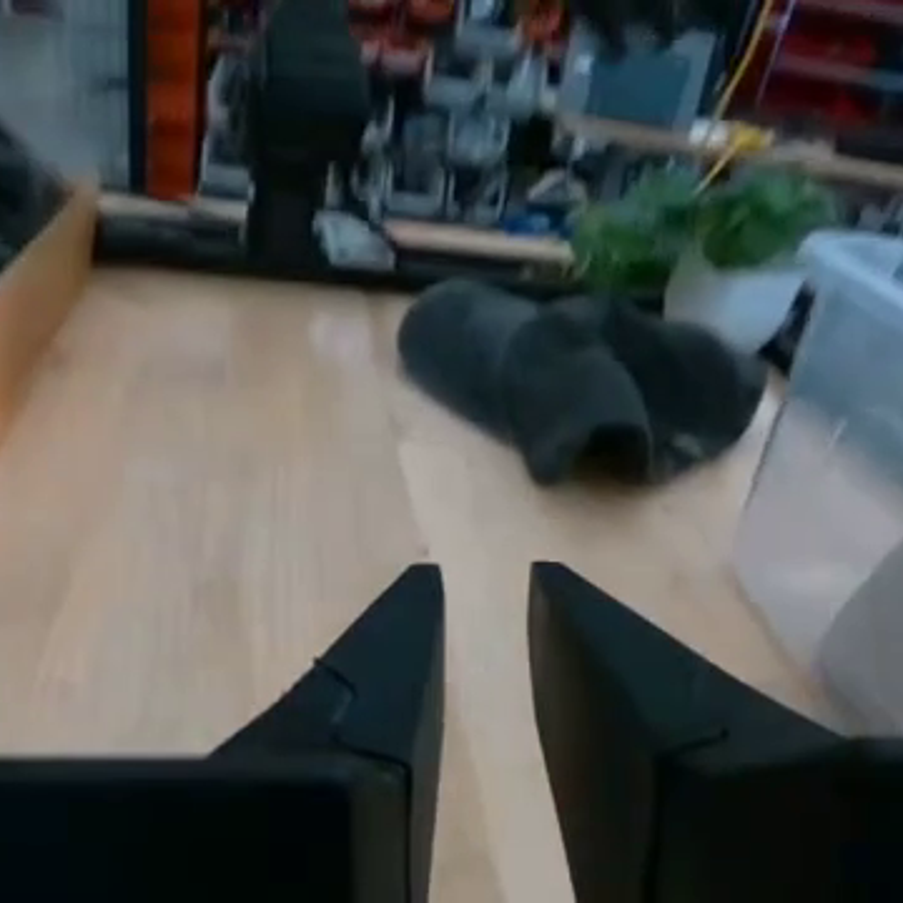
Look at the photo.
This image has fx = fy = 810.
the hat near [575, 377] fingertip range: 32.6 centimetres
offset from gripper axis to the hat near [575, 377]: right: 8.3 centimetres / down: 5.3 centimetres
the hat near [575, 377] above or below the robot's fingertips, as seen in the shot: above
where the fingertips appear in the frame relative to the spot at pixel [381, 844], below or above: above
